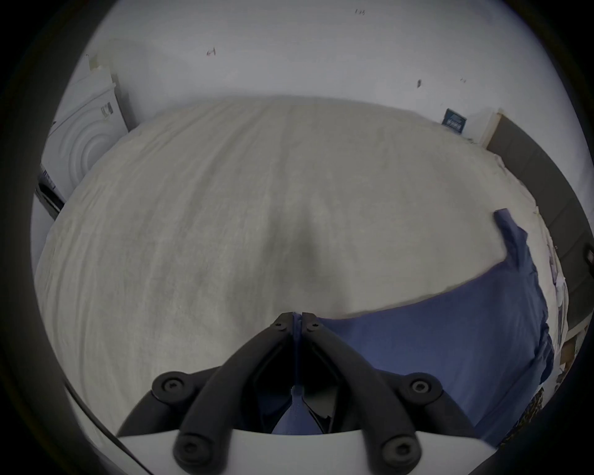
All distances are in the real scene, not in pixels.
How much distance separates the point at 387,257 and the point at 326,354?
0.417 ft

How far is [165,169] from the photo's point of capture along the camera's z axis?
24.4 cm

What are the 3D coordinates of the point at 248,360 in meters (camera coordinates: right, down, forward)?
(-0.020, 0.051, 0.059)

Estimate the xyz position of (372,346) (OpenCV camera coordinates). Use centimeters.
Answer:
(6.0, 8.7, 11.5)

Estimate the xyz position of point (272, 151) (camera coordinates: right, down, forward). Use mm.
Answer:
(-40, -139, 257)

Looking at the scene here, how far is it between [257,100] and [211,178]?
0.526 metres

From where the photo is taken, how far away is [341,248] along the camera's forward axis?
0.166 meters

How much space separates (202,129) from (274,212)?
364 mm

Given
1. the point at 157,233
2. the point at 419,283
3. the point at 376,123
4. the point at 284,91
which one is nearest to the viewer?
the point at 419,283

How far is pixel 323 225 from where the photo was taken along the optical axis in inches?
7.07

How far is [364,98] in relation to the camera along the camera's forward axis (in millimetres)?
614

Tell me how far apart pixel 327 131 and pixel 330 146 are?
0.244 ft

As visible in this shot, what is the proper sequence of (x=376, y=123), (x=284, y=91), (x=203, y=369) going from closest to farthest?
(x=203, y=369)
(x=376, y=123)
(x=284, y=91)

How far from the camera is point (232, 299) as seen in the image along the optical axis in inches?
5.43

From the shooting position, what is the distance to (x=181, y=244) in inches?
6.39

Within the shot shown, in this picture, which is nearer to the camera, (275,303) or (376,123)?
(275,303)

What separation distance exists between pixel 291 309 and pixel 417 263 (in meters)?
0.137

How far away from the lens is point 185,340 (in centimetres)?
11.5

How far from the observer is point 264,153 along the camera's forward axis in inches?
9.94

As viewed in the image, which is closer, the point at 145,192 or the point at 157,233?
the point at 157,233

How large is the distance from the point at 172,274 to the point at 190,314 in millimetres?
47

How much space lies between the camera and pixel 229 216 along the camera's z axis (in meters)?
0.182

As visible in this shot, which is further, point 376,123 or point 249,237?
point 376,123
